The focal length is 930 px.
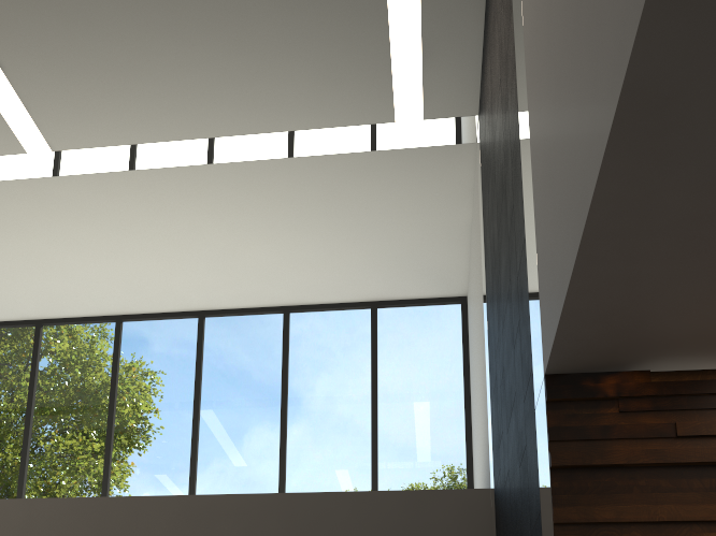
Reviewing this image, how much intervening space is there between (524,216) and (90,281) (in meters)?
6.00

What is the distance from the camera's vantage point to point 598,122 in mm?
2226

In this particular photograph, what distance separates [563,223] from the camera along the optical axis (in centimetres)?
274

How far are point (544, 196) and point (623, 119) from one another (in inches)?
44.8

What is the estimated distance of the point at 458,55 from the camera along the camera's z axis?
6516 millimetres

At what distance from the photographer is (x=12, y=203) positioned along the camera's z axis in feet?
25.6

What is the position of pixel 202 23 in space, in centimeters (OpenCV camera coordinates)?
(-98, -148, 621)

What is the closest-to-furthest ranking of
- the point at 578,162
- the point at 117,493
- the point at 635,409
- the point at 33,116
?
the point at 578,162 < the point at 635,409 < the point at 33,116 < the point at 117,493

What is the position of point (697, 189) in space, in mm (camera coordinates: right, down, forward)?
(762, -163, 2268)

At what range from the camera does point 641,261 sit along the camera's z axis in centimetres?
253

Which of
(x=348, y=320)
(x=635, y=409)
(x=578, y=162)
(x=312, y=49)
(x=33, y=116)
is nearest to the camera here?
(x=578, y=162)

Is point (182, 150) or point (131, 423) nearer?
point (182, 150)

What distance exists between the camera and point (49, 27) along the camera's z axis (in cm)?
620

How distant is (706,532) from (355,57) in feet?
14.3

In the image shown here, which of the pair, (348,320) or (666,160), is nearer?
(666,160)

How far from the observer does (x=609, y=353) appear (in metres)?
3.02

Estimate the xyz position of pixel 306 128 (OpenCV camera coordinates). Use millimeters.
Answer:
(-378, -971, 7088)

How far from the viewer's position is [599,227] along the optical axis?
239 cm

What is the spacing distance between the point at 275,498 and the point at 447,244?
3237 millimetres

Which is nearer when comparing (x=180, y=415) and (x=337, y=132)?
(x=337, y=132)

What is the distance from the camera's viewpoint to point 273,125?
23.1 feet

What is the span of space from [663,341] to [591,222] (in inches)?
29.5

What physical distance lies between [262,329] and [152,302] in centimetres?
113
